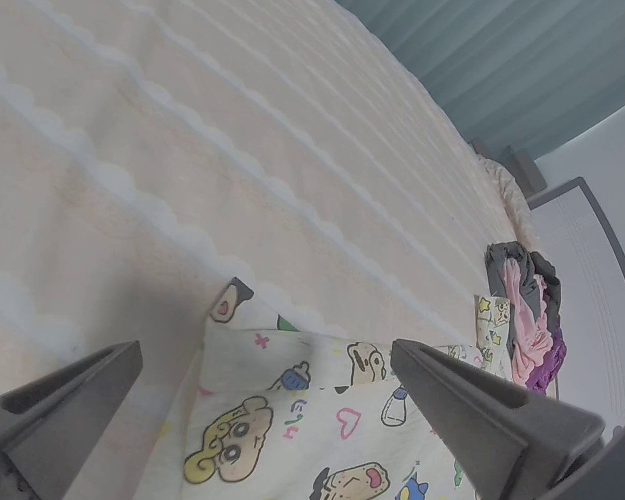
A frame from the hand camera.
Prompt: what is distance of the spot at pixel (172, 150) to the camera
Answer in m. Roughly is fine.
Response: Approximately 0.15 metres.

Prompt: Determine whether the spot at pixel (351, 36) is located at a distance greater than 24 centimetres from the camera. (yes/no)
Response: yes

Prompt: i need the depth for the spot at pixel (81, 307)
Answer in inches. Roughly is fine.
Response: It's about 4 inches away.

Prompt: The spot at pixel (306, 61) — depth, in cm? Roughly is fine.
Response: About 33 centimetres.

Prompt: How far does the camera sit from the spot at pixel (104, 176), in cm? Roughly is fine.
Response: Roughly 11 centimetres from the viewpoint.

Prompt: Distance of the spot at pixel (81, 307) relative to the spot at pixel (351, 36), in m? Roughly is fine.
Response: That's roughly 0.79 metres.

